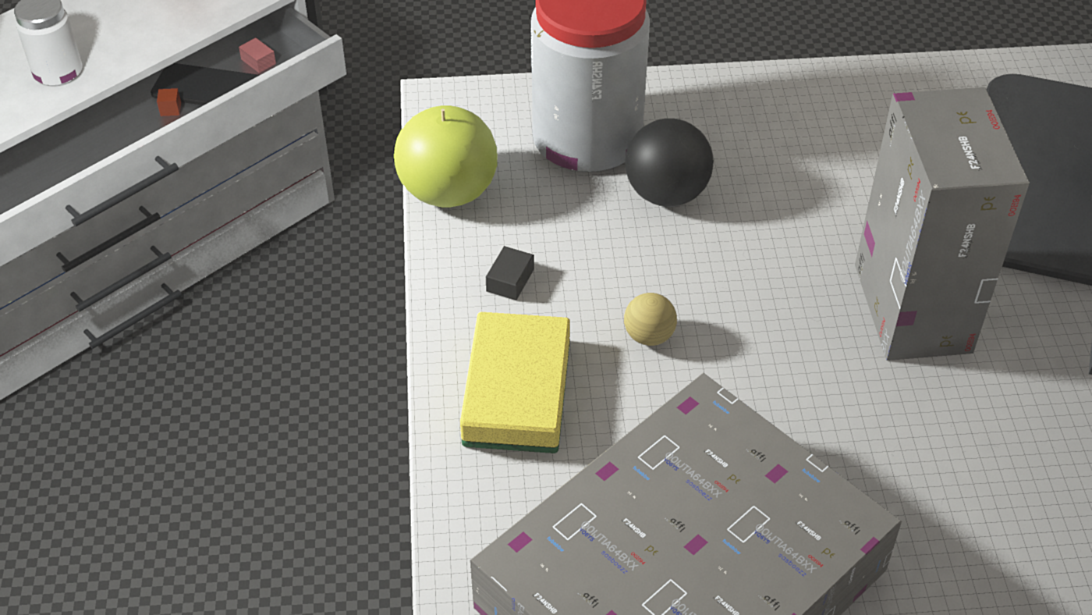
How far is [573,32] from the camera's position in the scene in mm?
1072

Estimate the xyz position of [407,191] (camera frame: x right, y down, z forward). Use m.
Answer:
(-0.107, -0.090, 1.160)

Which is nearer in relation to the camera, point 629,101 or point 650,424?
point 650,424

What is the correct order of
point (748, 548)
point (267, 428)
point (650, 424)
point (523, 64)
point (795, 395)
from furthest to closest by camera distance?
point (523, 64), point (267, 428), point (795, 395), point (650, 424), point (748, 548)

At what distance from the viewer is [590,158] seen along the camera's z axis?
1155 millimetres

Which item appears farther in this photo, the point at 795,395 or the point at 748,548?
the point at 795,395

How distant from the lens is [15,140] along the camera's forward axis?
76.59 inches

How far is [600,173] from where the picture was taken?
3.847 ft

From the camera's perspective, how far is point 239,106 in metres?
2.035

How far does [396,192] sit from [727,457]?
1.622m

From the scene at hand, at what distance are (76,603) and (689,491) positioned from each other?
1.300 metres

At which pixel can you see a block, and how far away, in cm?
(509, 272), 107.8 cm

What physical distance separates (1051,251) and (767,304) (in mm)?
217

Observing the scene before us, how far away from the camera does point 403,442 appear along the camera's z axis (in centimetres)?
213.6

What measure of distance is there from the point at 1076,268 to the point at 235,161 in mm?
1439

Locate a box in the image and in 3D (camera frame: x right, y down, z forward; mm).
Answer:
(938, 222), at (248, -54, 944)

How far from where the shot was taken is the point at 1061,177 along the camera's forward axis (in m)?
1.154

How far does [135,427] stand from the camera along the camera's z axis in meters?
2.155

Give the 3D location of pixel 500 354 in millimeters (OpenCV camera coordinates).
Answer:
(-31, 32, 1016)
